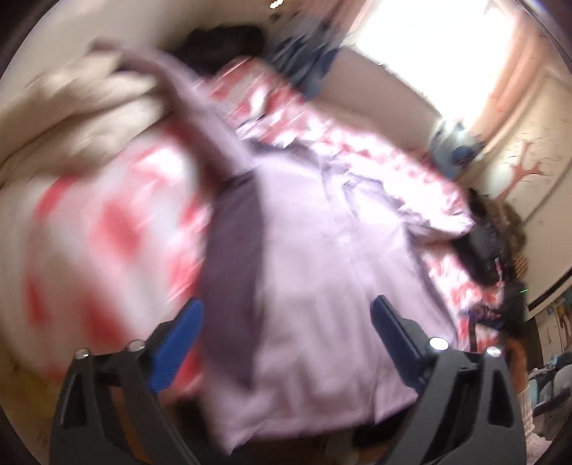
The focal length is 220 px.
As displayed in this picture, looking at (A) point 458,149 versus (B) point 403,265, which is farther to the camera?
(A) point 458,149

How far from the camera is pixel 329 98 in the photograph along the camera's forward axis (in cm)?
114.4

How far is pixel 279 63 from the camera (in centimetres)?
92.5

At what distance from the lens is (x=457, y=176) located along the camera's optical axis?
4.090 ft

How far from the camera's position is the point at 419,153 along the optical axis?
1356mm

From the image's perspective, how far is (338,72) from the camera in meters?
1.026

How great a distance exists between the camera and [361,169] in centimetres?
85.2

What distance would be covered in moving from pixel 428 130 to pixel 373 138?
2.022 ft

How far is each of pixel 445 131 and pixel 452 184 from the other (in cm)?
38.3

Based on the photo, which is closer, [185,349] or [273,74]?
[185,349]

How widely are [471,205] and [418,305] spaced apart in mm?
1244

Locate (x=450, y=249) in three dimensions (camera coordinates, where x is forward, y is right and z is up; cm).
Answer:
(73.3, 67.7, -6.3)

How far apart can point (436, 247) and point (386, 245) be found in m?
0.378

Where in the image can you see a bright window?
[430, 46]

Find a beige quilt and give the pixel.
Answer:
[82, 107]

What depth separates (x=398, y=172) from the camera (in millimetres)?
1025

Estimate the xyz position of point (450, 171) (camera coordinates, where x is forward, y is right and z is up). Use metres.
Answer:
(1.240, 1.188, 0.452)

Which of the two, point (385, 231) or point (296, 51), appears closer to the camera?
point (385, 231)

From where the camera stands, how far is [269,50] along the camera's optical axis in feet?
2.791

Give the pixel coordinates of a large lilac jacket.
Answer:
(322, 272)
